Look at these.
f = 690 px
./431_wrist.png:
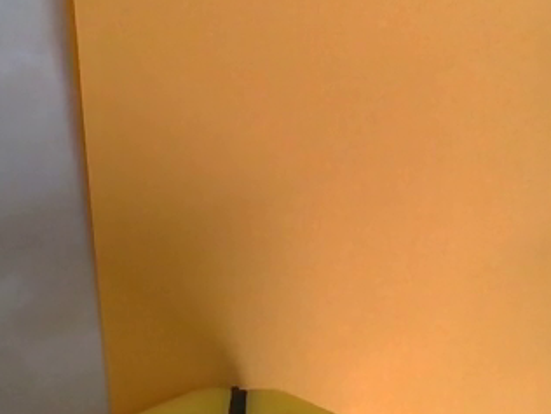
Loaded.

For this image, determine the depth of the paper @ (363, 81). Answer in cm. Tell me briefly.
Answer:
Approximately 9.8 cm.
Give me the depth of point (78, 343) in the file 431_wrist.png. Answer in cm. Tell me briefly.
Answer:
Somewhere near 8.2 cm.
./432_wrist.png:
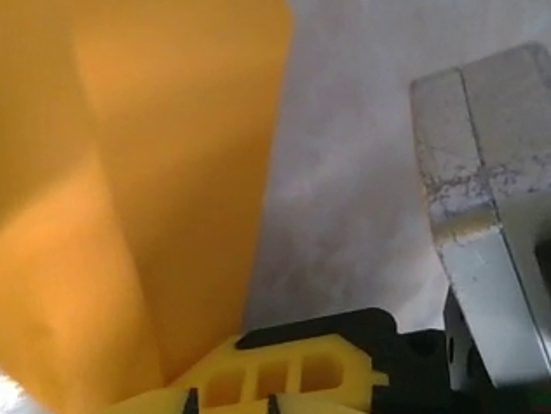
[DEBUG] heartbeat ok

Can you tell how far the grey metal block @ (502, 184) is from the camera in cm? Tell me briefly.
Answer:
9.2 cm.
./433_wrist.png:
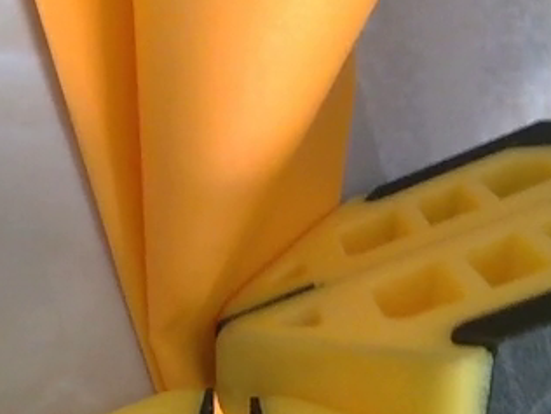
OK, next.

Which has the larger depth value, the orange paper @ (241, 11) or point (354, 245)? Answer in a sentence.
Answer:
That's point (354, 245).
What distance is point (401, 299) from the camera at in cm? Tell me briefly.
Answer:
Estimated at 9.4 cm.
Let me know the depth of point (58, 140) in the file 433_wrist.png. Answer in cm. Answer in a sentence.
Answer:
Point (58, 140) in the file 433_wrist.png sits about 8.4 cm away.
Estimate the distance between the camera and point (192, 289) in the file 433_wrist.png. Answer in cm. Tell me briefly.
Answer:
Maybe 9.4 cm.
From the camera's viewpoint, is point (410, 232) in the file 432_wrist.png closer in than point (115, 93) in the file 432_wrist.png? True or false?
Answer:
false
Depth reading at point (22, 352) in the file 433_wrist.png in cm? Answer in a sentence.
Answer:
Point (22, 352) in the file 433_wrist.png sits about 8.2 cm away.
